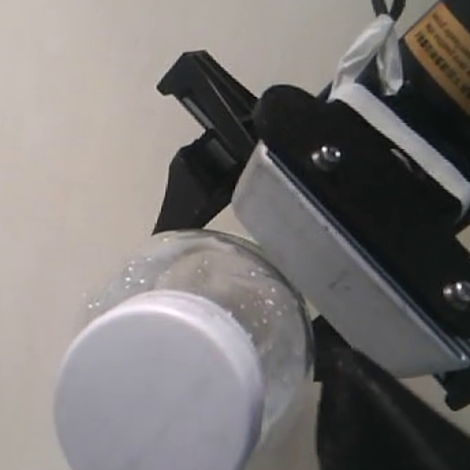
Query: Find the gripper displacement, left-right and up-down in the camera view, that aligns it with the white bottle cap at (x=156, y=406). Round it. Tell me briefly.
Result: Approximately 0 centimeters to the left and 1 centimeter down.
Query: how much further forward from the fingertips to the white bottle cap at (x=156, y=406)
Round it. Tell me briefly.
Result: Around 1 centimeter forward.
